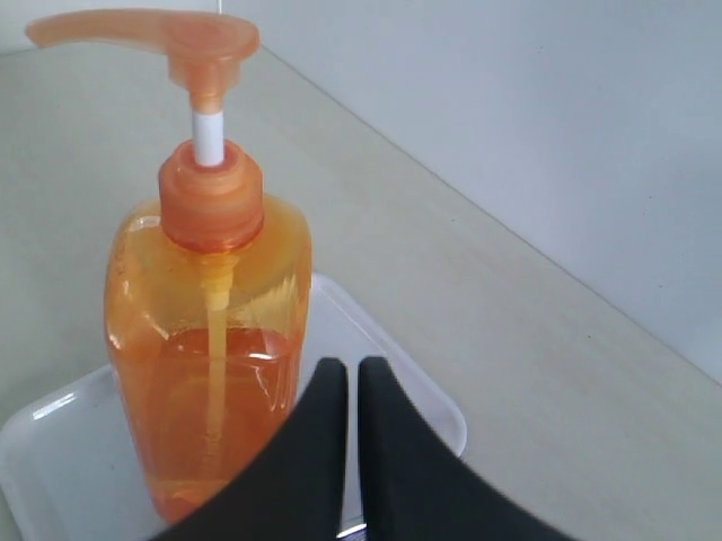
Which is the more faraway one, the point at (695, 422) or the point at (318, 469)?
point at (695, 422)

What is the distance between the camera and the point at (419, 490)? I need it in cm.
6

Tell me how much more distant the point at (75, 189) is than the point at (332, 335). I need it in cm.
8

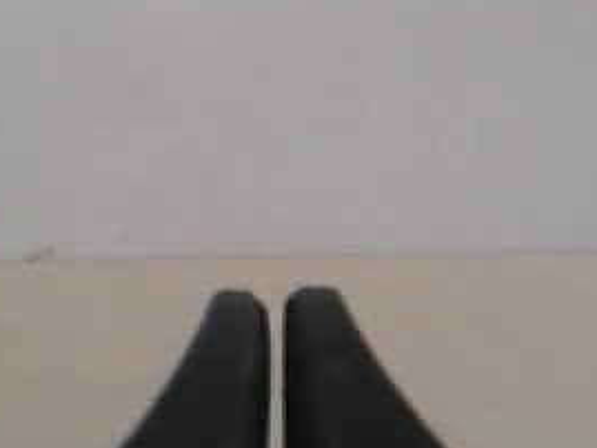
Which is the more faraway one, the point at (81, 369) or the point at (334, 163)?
point at (334, 163)

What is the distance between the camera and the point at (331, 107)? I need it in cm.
67

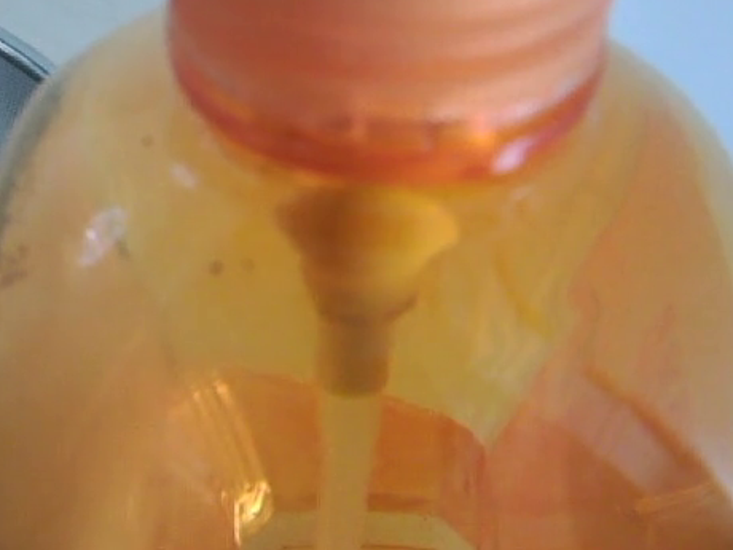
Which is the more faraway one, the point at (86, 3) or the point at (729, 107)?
point at (729, 107)

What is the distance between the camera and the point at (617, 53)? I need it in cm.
42

